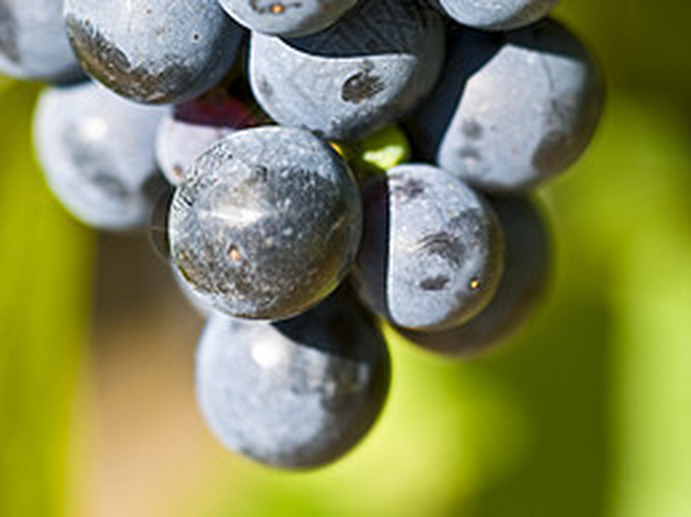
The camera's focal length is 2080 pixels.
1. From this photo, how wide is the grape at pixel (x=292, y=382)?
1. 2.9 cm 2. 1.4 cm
2
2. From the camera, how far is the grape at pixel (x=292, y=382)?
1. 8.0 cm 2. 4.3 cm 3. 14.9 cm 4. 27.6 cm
3
